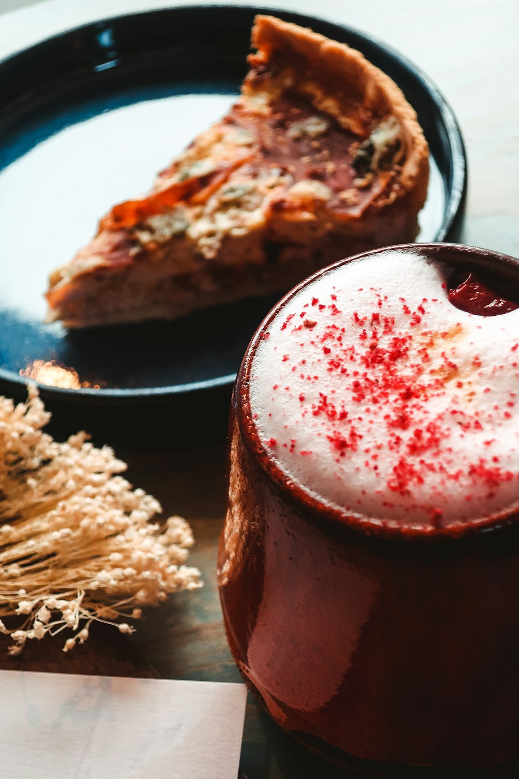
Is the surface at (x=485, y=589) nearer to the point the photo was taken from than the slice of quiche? yes
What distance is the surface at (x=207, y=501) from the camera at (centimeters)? 26.3
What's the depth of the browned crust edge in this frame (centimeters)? 33.4
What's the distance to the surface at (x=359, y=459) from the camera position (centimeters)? 19.0
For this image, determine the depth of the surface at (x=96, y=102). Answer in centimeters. 36.3
